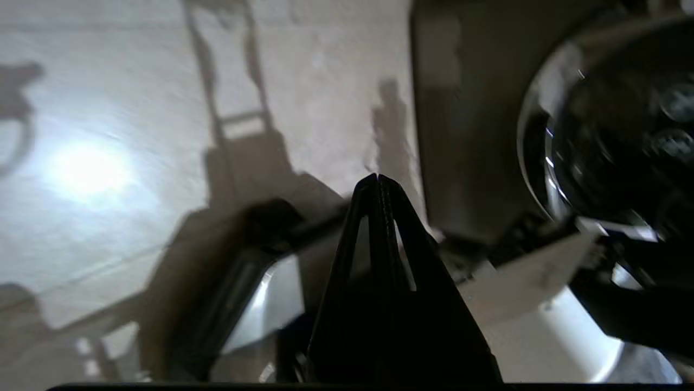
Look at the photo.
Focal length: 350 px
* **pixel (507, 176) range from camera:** 33.4 in.
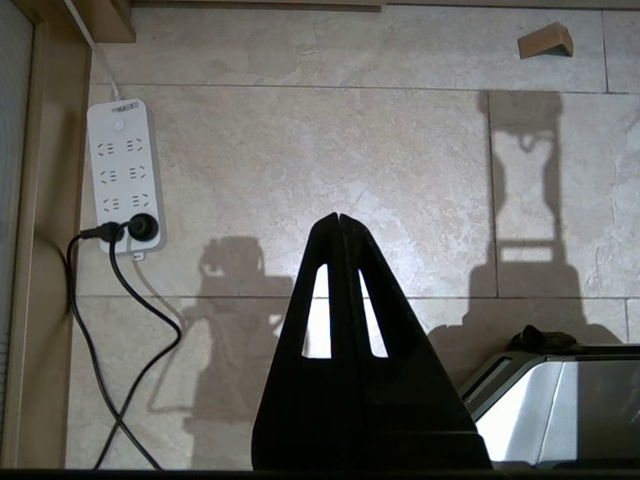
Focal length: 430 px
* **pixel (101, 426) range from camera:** 23.8 in.
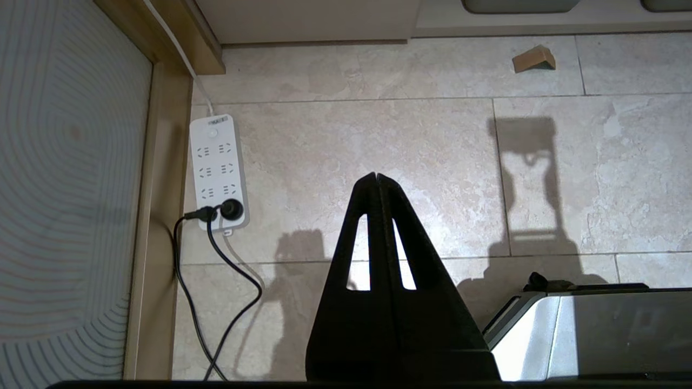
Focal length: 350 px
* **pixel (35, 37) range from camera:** 15.6 in.
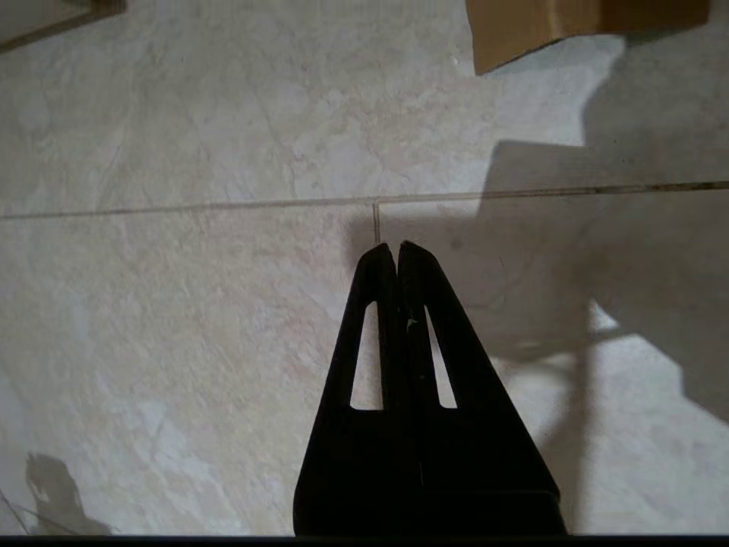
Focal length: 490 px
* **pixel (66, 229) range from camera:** 15.6 in.
